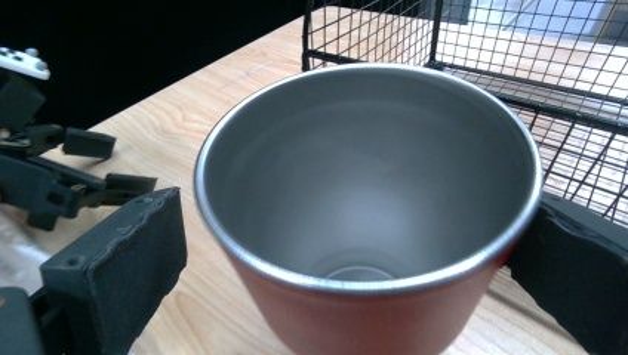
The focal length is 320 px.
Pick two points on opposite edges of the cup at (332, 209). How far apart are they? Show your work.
Physical span ≈ 6.8 cm
Edges: (199, 209), (535, 209)
Apparent span = 535 - 199 = 336 px
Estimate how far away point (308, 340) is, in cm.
7.8
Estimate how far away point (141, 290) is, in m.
0.068
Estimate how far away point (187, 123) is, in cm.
34.6
